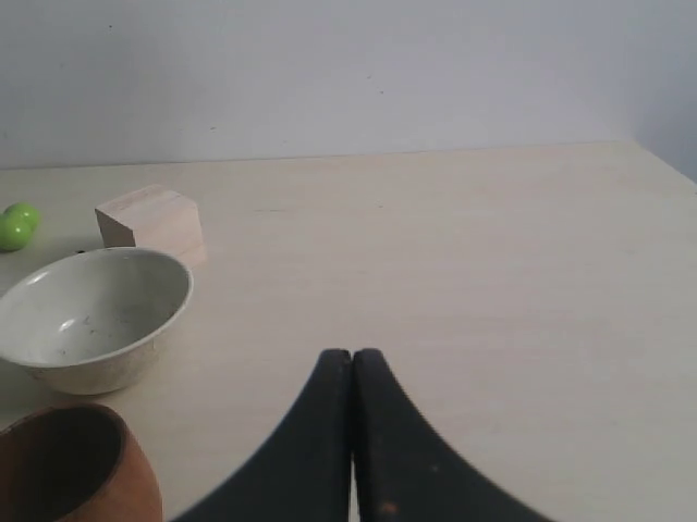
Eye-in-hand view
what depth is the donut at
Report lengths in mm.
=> not in view
Depth of the spot at <400, 319> from the viewer? Report lengths in mm.
=> 412 mm
Where in the image can you see a white bowl?
=> <89, 320>
camera to the spot at <331, 494> longer than camera to the spot at <496, 16>?
=> no
